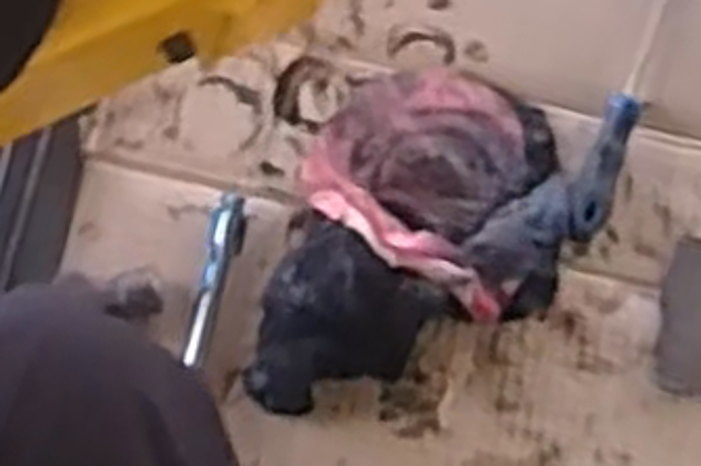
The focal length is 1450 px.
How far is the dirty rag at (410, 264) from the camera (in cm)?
88.9
